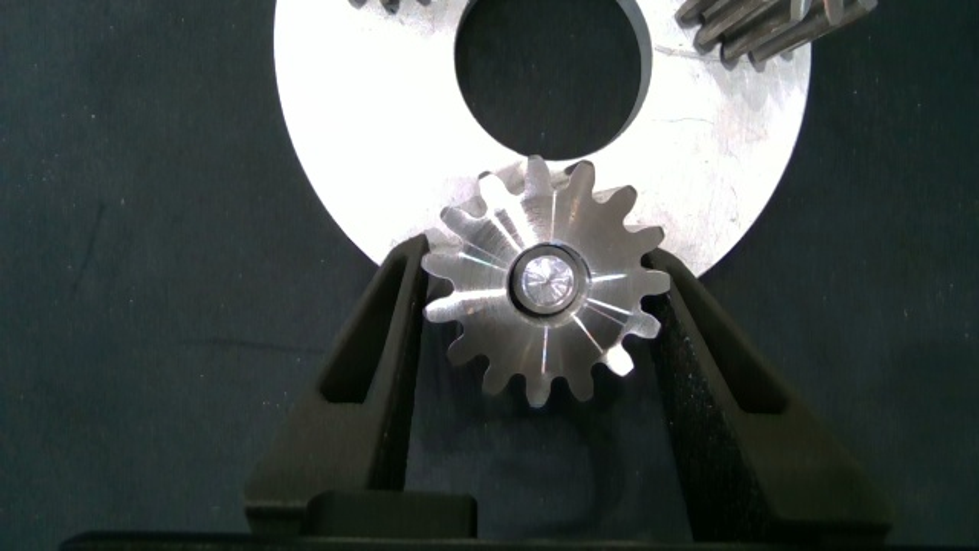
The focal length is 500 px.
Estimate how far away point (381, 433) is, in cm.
7.1
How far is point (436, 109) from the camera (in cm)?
12.3
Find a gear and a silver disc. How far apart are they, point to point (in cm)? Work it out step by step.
Gear: at (552, 282), depth ≈ 10.0 cm
Silver disc: at (395, 150), depth ≈ 12.1 cm
Offset across the image ≈ 4.8 cm
Depth offset = 12.1 − 10.0 = 2.1 cm
Total distance = √(offset across the image² + depth offset²) = √(4.8² + 2.1²) = 5.2 cm
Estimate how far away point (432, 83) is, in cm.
12.2
